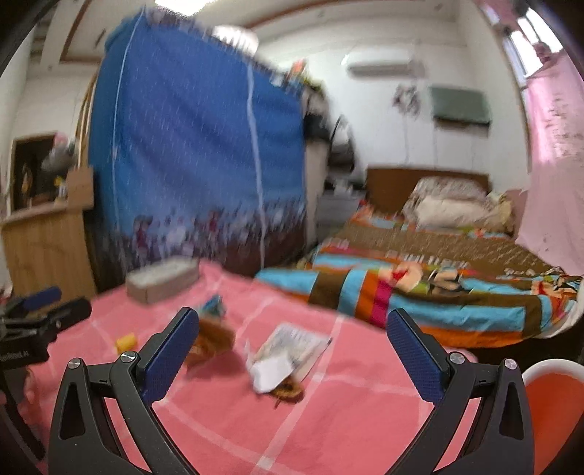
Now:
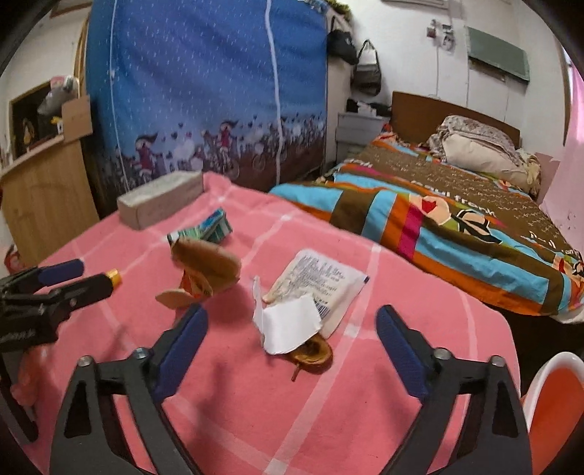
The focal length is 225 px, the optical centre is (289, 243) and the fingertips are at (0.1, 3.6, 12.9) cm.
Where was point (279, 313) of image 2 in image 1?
[264, 365]
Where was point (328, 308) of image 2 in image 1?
[299, 361]
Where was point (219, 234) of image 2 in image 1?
[216, 314]
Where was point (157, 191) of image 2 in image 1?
[161, 275]
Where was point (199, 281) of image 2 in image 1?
[205, 345]
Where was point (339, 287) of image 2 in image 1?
[307, 347]
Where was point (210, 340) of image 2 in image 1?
[212, 385]
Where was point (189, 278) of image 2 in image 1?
[197, 343]
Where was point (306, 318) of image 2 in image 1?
[282, 367]
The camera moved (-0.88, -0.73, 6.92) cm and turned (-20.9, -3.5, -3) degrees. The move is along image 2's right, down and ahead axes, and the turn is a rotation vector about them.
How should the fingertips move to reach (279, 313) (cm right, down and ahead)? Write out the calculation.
In image 1: (264, 365)
Lens distortion: too large to triangulate
Depth ≈ 14.5 cm
Right of the camera = (x − centre x) × depth ÷ focal length = (279 − 289) × 14.5 ÷ 225 = -0.6 cm
Down from the camera = (y − centre y) × depth ÷ focal length = (313 − 243) × 14.5 ÷ 225 = 4.5 cm
Offset = (right, down, depth) − fingertips = (-0.6, 4.5, 14.5) − (0.1, 3.6, 12.9) = (-0.7, 0.9, 1.6) cm
Between the fingers? maybe
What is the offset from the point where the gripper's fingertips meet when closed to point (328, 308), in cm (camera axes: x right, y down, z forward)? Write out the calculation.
In image 1: (299, 361)
Lens distortion: too large to triangulate
Depth ≈ 14.8 cm
Right of the camera = (x − centre x) × depth ÷ focal length = (328 − 289) × 14.8 ÷ 225 = 2.6 cm
Down from the camera = (y − centre y) × depth ÷ focal length = (308 − 243) × 14.8 ÷ 225 = 4.3 cm
Offset = (right, down, depth) − fingertips = (2.6, 4.3, 14.8) − (0.1, 3.6, 12.9) = (2.5, 0.7, 1.9) cm
Between the fingers? no
